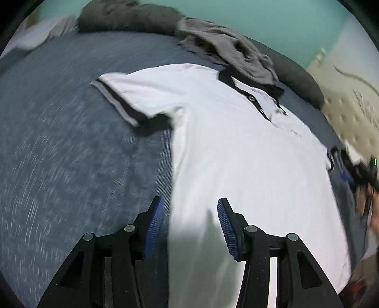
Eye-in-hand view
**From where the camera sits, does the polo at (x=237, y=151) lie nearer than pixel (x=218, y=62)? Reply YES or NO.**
YES

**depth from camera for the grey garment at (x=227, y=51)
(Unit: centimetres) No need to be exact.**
45 cm

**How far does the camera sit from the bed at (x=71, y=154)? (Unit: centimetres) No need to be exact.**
13 cm

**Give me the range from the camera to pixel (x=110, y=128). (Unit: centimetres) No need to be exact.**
17 cm

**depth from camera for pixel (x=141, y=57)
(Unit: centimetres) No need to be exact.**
30 cm

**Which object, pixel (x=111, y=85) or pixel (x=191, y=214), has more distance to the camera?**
Pixel (x=111, y=85)

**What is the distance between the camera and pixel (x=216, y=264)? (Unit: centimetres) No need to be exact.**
12 cm

